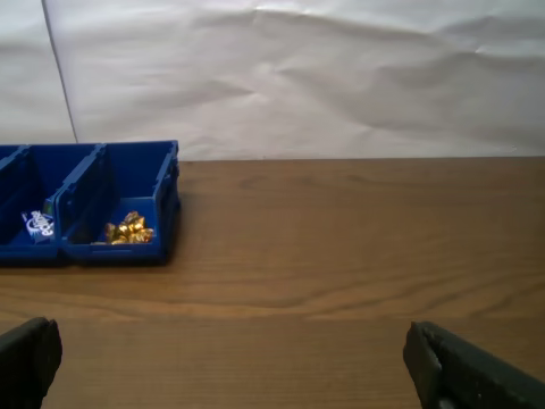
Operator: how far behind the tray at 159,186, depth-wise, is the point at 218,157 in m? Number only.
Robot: 0.241
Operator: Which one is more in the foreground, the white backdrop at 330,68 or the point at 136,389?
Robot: point at 136,389
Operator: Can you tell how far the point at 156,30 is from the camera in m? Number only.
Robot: 0.499
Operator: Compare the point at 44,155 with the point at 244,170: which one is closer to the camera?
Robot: point at 44,155
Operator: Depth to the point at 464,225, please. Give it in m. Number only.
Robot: 0.465
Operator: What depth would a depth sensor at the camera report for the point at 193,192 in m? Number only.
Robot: 0.518
